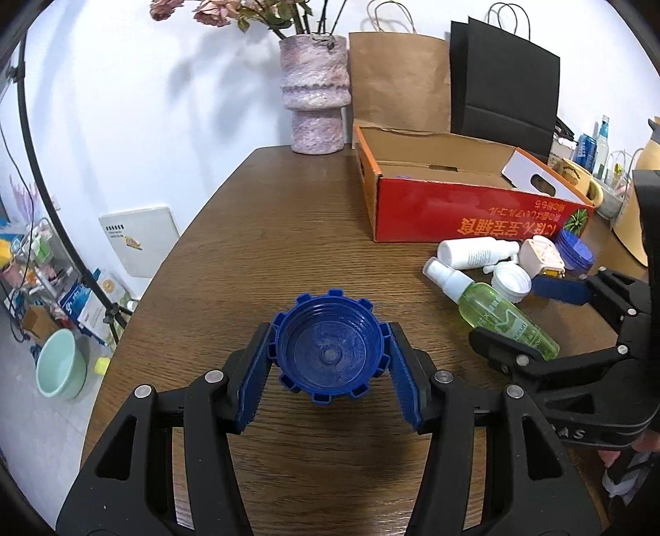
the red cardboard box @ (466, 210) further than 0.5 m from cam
No.

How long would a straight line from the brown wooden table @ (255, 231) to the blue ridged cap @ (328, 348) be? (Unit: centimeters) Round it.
Somewhere around 19 cm.

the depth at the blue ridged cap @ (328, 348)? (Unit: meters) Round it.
It's 0.11 m away.

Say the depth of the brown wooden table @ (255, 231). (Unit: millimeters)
Approximately 270 mm.

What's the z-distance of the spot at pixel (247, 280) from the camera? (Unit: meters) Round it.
0.21 m, roughly.

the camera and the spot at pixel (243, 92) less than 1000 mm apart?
Yes.

